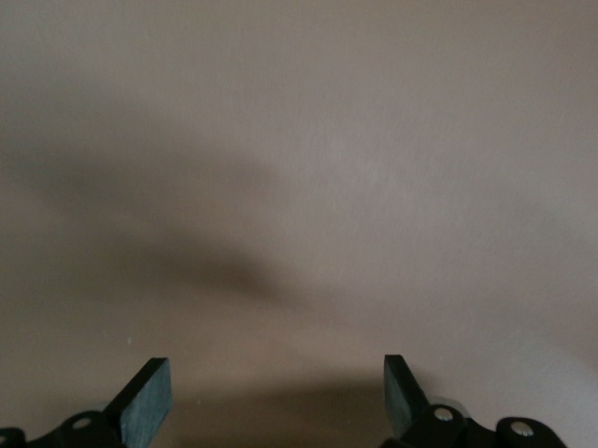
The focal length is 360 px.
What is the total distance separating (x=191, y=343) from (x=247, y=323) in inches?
1.59

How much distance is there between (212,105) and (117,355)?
0.575 ft

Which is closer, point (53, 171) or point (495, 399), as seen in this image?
point (53, 171)

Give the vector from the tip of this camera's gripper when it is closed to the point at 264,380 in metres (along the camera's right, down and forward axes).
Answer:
(-0.016, 0.046, 0.092)

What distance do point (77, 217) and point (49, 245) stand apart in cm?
2.5

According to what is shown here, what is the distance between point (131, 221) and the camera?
0.738 ft

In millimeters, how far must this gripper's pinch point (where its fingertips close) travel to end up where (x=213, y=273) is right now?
93

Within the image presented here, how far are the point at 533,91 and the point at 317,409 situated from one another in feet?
0.884

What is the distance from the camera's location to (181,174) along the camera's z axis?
223 mm

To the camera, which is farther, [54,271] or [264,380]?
[264,380]

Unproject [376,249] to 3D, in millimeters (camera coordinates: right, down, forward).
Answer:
(51, 15, 248)

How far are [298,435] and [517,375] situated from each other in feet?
0.581

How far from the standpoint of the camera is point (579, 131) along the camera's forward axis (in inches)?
9.86

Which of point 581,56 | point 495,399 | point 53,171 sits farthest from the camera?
point 495,399

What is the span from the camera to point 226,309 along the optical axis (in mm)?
243

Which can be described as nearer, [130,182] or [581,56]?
[130,182]

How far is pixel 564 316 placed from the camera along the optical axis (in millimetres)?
278

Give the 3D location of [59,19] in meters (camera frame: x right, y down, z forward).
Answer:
(-0.135, -0.116, 0.199)

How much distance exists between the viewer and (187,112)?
0.712 feet

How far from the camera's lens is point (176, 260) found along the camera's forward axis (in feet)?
0.765

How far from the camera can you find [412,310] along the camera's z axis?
0.261m

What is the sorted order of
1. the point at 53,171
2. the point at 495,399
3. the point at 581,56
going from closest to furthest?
the point at 53,171, the point at 581,56, the point at 495,399

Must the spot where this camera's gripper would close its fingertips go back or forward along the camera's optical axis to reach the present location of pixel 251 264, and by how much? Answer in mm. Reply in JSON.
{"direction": "forward", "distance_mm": 75}

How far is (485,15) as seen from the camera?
228mm

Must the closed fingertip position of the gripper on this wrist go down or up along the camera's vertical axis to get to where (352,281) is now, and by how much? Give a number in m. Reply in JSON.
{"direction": "up", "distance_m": 0.025}

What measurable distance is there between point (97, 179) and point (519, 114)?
27.7 centimetres

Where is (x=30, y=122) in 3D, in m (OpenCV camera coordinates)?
(-0.157, -0.061, 0.207)
